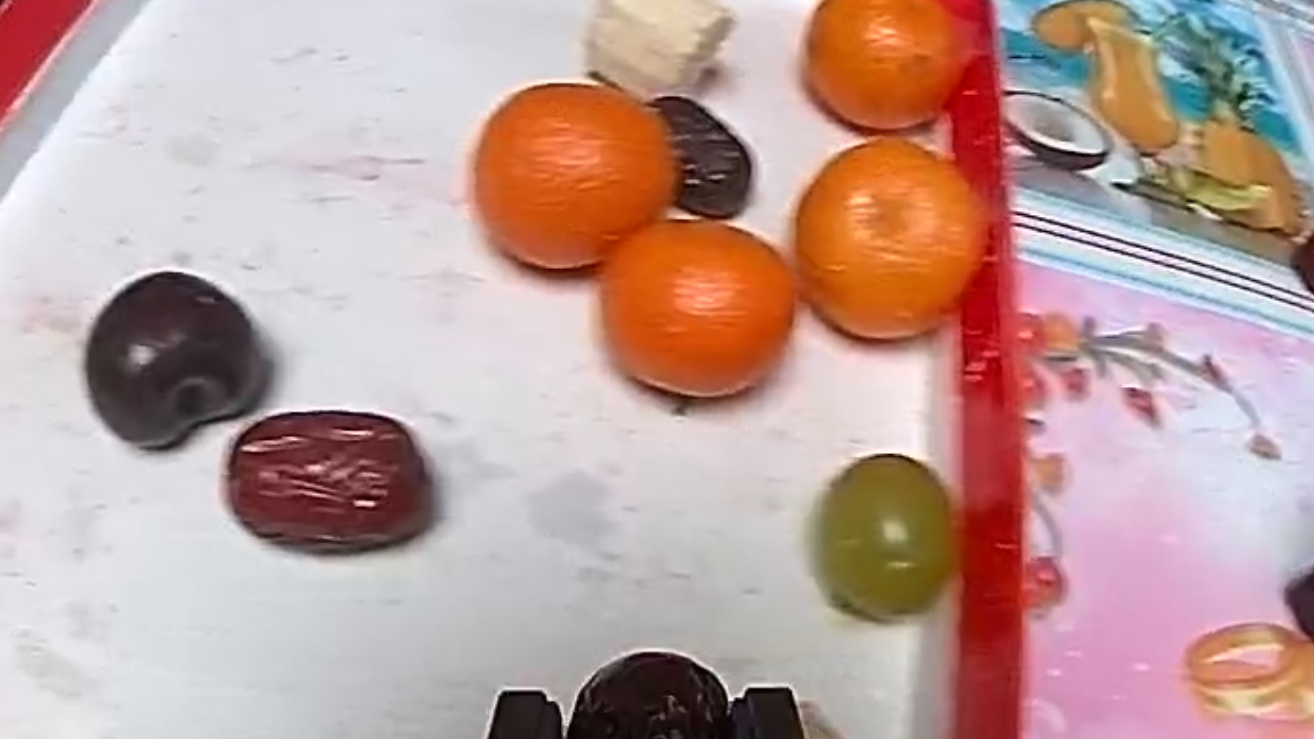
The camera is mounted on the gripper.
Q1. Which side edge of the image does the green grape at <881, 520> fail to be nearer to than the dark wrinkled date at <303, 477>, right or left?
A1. left

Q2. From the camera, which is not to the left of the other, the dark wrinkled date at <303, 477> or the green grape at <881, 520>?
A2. the green grape

